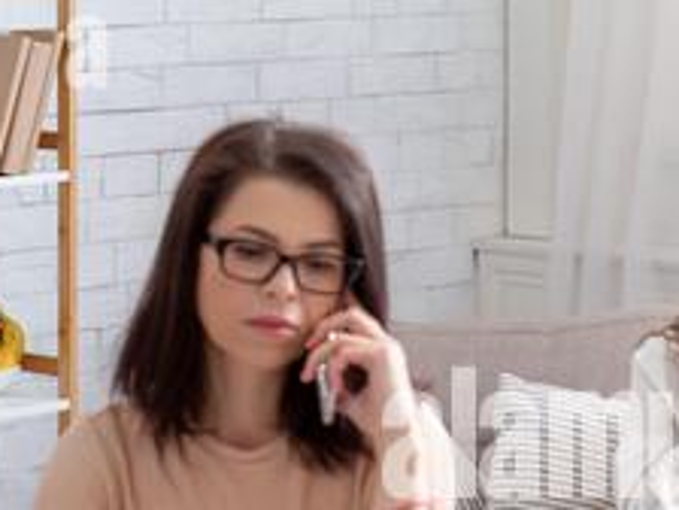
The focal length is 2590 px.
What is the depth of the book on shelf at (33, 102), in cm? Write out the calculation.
Edge pixels: (39, 29), (22, 174)
Actual span ≈ 21.3 cm
Span in pixels = √((39 - 22)² + (174 - 29)²) = 146 px
Distance = focal length · actual span / span in pixels = 2590 · 21.3 / 146 = 377.9 cm
